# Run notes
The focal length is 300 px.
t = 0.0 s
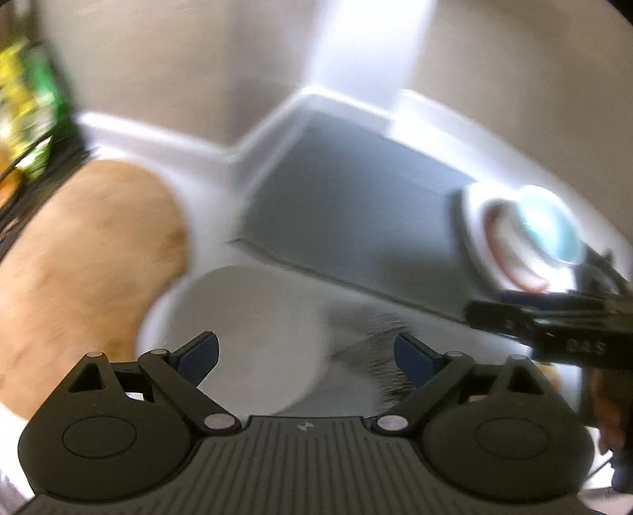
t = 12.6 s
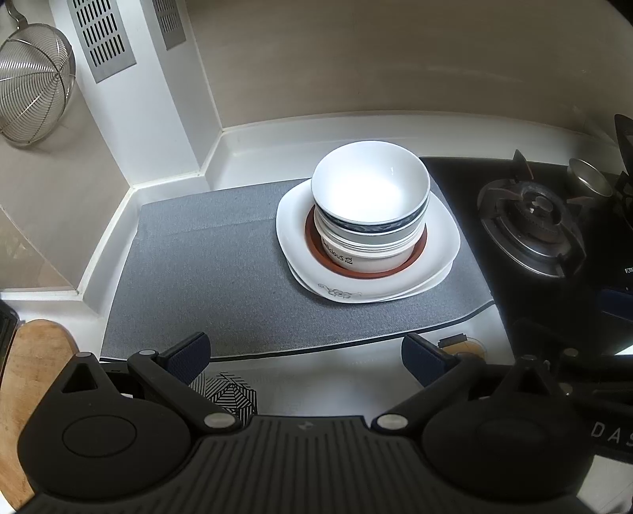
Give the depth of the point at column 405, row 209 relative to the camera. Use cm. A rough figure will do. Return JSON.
{"answer_cm": 24}
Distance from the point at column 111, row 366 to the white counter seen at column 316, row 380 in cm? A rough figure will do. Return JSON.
{"answer_cm": 20}
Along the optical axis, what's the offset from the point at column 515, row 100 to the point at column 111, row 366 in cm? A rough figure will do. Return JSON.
{"answer_cm": -32}
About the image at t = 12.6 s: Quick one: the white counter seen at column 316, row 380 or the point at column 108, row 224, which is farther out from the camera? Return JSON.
{"answer": "point at column 108, row 224"}
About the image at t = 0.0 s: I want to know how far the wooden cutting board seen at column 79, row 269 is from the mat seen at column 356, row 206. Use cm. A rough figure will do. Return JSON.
{"answer_cm": 33}
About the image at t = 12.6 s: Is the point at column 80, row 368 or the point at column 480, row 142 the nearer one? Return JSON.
{"answer": "point at column 80, row 368"}
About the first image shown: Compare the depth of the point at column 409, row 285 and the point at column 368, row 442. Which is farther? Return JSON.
{"answer": "point at column 409, row 285"}
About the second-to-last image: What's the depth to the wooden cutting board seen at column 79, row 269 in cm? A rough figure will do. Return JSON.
{"answer_cm": 24}
